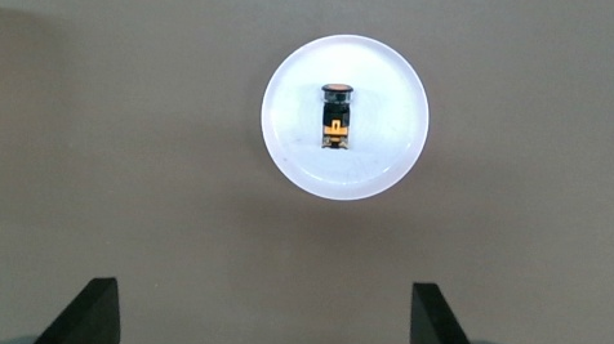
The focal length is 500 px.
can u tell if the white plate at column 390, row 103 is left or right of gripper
right
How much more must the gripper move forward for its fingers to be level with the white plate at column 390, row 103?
roughly 0.405 meters
